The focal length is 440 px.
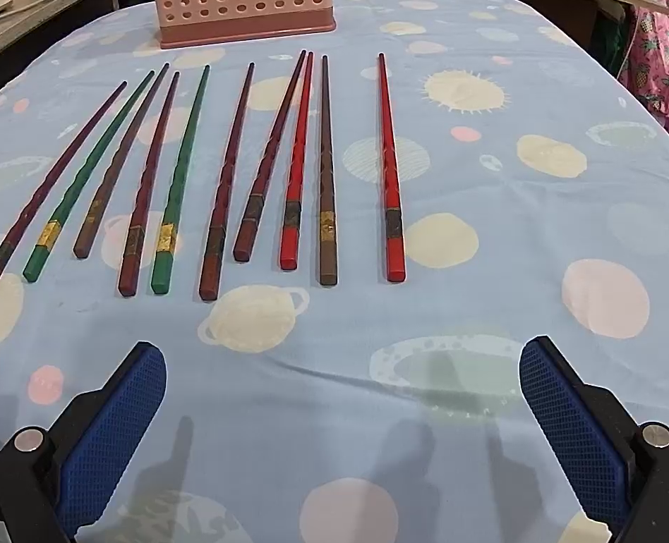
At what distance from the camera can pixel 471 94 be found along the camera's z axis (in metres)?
0.292

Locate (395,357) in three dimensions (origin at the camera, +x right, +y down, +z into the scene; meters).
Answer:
(0.022, 0.032, 0.159)

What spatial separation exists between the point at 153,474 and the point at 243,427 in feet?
0.120

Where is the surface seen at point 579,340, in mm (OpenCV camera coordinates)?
(99, 31, 157)

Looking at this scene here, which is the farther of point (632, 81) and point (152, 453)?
point (632, 81)

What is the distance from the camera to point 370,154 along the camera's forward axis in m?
0.244

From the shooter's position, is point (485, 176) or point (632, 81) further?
point (632, 81)

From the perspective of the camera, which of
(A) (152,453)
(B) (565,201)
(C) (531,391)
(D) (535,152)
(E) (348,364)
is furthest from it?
(D) (535,152)

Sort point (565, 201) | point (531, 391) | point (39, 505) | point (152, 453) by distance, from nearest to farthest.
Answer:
point (39, 505) < point (531, 391) < point (152, 453) < point (565, 201)

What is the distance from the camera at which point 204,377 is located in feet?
0.511

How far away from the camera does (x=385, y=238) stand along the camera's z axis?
20.0 centimetres

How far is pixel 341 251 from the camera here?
0.643 feet

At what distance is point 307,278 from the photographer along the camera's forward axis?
18.6 centimetres

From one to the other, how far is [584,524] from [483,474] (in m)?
0.042

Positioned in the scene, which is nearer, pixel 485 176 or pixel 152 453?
pixel 152 453

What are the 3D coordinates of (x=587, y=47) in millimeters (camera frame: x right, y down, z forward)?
(575, -492, 772)

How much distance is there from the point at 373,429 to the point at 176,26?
417mm

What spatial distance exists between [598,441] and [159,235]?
201 mm

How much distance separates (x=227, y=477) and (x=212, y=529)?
1.9cm

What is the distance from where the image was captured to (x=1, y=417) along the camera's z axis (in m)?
0.137

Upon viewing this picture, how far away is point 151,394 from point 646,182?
0.936ft

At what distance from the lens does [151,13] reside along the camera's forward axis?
1.614 ft

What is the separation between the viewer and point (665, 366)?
14.3cm
